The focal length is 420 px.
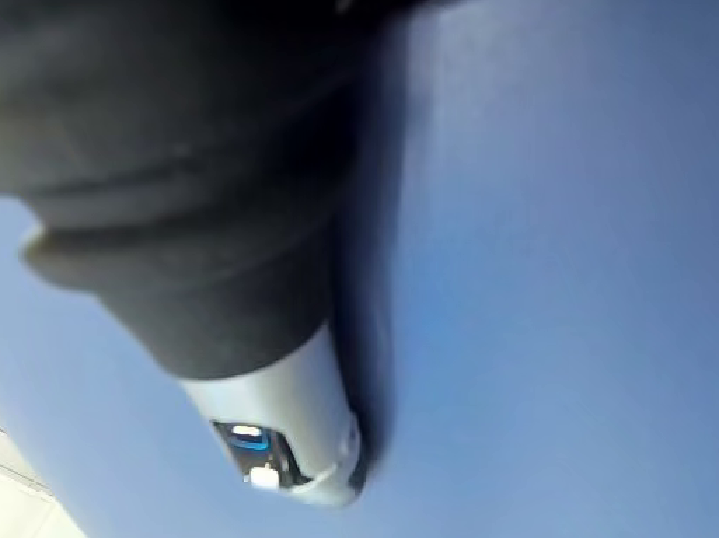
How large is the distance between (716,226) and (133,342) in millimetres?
152

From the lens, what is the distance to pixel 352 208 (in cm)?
9.0

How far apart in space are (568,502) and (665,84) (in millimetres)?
95

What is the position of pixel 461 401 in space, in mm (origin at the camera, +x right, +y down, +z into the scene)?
(25, 32, 101)

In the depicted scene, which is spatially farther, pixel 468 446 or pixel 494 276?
pixel 468 446

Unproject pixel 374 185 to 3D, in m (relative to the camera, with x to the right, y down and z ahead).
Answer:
(0.003, -0.016, 0.085)

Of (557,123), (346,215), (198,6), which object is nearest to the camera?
(198,6)

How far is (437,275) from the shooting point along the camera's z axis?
0.090 m

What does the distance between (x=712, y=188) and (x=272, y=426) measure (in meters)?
0.087

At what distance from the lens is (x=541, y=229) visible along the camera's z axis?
0.257 ft

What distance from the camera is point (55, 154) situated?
0.054 metres

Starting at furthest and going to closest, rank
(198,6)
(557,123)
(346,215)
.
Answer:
(346,215), (557,123), (198,6)

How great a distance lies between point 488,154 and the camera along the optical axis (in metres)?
0.076

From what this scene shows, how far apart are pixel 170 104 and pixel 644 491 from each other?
12.1cm

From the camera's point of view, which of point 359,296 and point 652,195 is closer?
point 652,195

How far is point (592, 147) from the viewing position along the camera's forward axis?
0.230ft

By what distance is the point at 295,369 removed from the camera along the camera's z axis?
0.078 meters

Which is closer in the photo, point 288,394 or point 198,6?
point 198,6

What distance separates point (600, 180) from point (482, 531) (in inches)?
4.02

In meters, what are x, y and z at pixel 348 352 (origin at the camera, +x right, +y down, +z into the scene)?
(-0.003, 0.022, 0.109)

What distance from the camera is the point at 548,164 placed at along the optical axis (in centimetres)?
7.4

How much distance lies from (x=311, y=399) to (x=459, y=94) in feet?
0.203

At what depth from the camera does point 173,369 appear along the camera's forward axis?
7.9 centimetres
